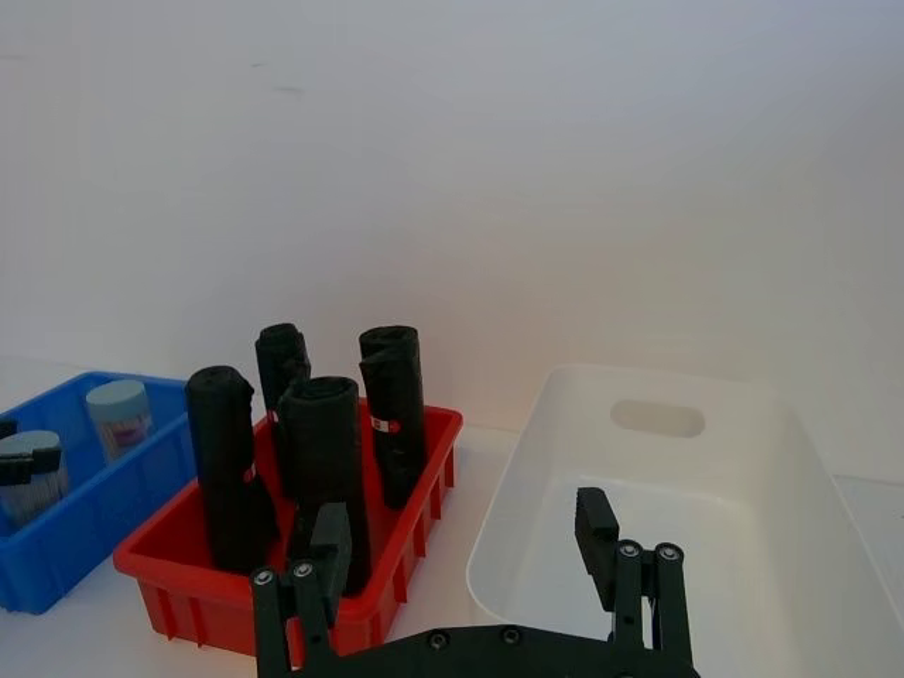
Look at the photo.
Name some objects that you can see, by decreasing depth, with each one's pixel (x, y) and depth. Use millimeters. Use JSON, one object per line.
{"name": "clear plastic container", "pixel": [120, 411], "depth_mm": 513}
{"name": "black plastic bag roll", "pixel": [281, 355], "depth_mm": 447}
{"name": "clear plastic container", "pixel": [21, 503], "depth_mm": 447}
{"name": "black plastic bag roll", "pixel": [390, 369], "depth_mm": 429}
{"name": "black plastic bag roll", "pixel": [240, 521], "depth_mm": 396}
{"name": "blue plastic basket", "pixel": [41, 561], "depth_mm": 384}
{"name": "white plastic bin", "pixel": [781, 582], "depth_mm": 382}
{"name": "black plastic bag roll", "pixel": [319, 417], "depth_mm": 346}
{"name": "red plastic basket", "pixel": [184, 595], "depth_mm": 336}

